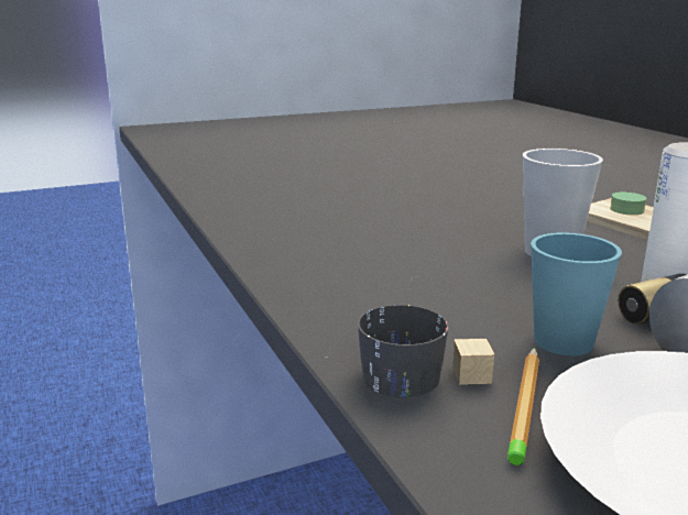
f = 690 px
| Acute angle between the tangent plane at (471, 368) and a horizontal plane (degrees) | 90 |
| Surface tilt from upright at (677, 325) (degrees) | 0 |
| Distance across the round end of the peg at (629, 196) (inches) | 1.5 |
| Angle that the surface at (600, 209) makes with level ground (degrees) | 1 |
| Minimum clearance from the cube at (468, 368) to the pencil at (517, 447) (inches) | 0.8 |
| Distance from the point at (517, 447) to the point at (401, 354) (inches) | 3.7 |
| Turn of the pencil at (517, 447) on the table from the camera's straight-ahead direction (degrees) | 19 |
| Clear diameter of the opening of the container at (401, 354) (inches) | 2.4 |
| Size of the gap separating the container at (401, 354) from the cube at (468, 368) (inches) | 0.4 |
